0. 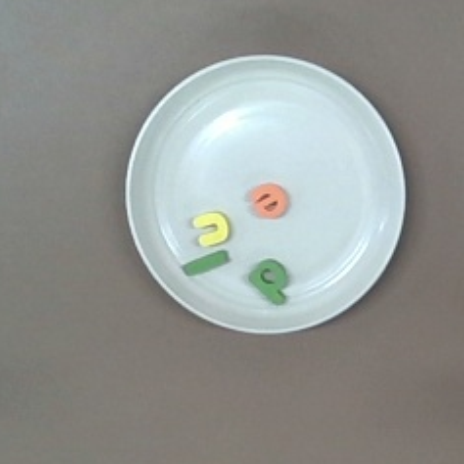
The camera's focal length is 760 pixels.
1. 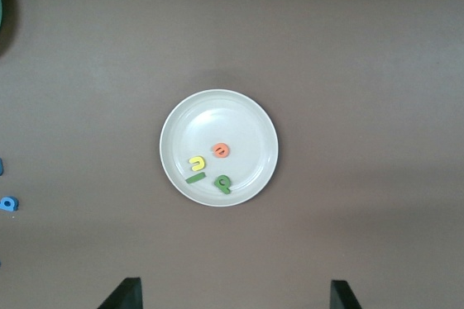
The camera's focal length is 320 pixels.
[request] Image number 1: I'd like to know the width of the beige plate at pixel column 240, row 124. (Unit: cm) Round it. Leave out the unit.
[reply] 20
